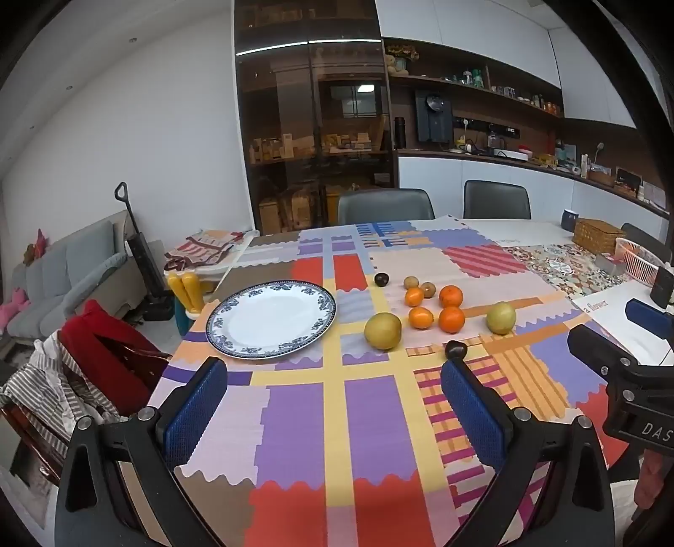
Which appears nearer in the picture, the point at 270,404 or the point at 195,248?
the point at 270,404

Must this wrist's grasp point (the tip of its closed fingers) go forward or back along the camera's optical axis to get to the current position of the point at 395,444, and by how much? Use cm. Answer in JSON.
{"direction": "forward", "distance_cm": 8.4}

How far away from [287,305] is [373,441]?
0.282 metres

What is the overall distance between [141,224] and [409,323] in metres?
2.163

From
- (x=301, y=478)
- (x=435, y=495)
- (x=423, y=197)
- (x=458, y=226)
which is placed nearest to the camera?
(x=435, y=495)

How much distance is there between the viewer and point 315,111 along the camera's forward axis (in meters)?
1.196

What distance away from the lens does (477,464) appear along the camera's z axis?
0.574 feet

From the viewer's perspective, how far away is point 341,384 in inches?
11.52

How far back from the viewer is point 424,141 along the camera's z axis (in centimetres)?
146.6

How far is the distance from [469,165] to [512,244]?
853 millimetres

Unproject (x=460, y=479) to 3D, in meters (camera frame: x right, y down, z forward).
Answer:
(0.116, 0.178, 0.166)

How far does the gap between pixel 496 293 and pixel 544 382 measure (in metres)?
0.224

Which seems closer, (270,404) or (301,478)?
(301,478)

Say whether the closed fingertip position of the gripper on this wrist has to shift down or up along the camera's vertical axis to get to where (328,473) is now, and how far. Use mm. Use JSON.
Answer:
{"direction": "down", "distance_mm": 139}

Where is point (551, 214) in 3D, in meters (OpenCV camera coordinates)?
(1.613, -0.531, 1.360)

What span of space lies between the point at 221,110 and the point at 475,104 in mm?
1838

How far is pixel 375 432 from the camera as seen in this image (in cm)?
23.1

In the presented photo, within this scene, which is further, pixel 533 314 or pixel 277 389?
pixel 533 314

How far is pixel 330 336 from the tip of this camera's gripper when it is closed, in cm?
24.3

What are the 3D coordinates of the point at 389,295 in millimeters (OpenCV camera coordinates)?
(98, 16, 455)

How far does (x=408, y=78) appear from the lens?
3.733 feet

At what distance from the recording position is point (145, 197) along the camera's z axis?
5.044ft

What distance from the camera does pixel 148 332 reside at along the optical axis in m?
1.589

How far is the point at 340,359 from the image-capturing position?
0.329 meters

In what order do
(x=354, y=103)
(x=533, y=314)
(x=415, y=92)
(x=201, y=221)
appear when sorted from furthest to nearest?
(x=201, y=221)
(x=415, y=92)
(x=354, y=103)
(x=533, y=314)

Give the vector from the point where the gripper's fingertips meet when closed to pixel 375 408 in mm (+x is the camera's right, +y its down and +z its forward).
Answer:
(45, 98, 127)

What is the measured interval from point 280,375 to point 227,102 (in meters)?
1.806
